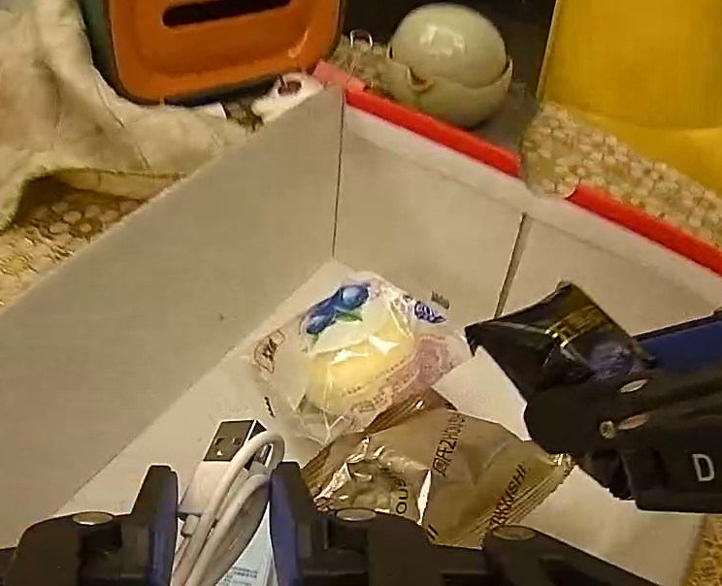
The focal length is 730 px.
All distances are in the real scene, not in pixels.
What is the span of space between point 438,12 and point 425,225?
222mm

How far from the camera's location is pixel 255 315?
357 millimetres

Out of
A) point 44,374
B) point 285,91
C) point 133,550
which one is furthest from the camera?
point 285,91

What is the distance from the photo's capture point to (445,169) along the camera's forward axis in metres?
0.33

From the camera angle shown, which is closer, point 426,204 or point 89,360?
point 89,360

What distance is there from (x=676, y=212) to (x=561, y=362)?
34.8 cm

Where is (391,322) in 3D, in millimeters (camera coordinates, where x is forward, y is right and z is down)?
(307, 13, 12)

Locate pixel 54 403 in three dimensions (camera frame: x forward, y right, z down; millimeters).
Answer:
(248, -111, 41)

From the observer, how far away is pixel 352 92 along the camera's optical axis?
0.33 metres

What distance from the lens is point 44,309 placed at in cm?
22.6

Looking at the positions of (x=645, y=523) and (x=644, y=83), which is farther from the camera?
(x=644, y=83)

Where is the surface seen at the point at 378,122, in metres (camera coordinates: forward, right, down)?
(0.335, 0.010, -0.079)

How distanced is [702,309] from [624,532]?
0.10 metres

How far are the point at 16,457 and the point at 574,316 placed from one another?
0.20m

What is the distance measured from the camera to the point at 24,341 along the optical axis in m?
0.22

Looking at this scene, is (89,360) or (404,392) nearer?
(89,360)

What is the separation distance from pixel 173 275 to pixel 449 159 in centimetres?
13.4

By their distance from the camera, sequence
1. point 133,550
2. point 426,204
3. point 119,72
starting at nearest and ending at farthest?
point 133,550, point 426,204, point 119,72

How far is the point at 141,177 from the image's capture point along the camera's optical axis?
413mm

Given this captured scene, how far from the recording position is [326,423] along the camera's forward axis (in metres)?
0.31

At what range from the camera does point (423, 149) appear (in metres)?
0.33

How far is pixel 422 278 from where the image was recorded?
1.245ft

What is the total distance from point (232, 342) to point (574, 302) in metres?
0.19
